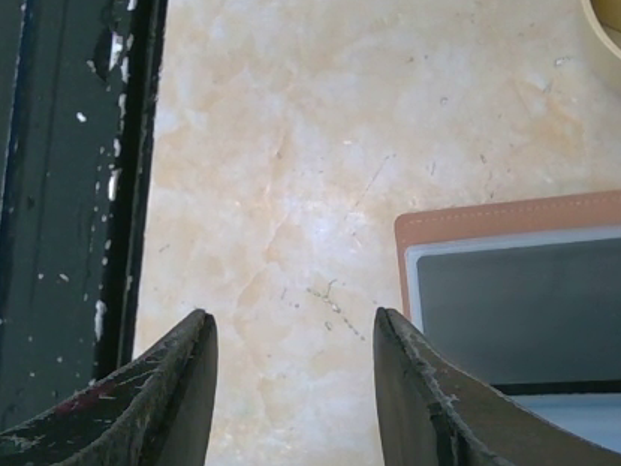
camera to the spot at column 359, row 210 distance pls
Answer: Around 27 cm.
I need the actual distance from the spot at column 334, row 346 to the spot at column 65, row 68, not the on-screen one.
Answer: It comes to 19 cm.
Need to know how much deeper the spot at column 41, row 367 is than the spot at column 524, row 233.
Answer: By about 7 cm.
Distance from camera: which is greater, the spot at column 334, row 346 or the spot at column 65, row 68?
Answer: The spot at column 65, row 68 is the farther one.
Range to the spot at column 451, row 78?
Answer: It's about 26 cm away.
